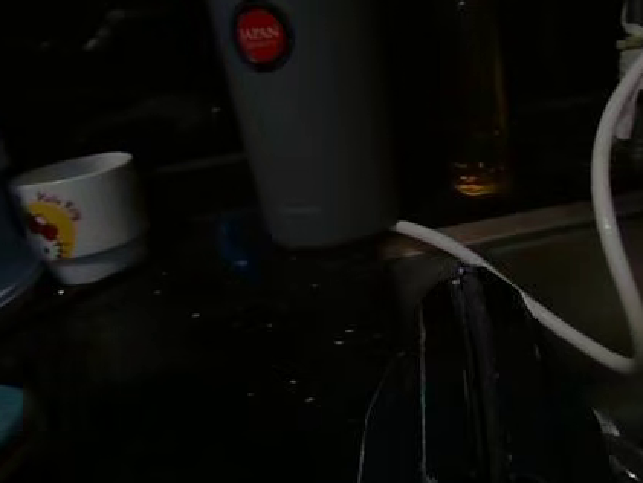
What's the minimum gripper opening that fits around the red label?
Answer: 1.5 inches.
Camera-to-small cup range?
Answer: 17.1 inches.
